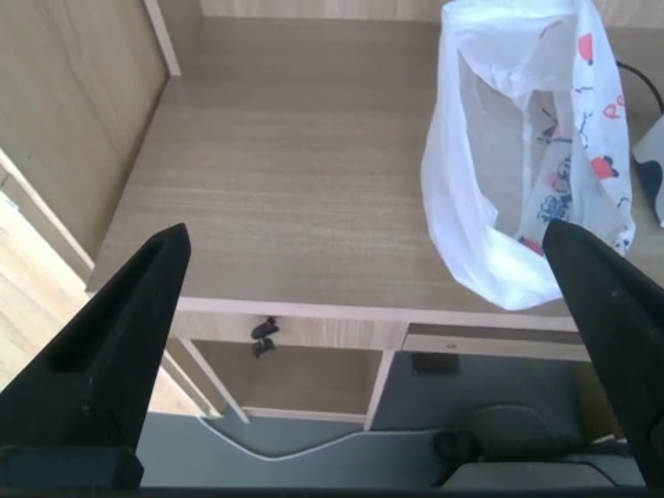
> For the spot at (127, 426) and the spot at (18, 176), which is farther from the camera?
spot at (18, 176)
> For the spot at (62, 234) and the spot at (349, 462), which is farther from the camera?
spot at (349, 462)
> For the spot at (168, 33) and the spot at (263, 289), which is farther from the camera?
spot at (168, 33)
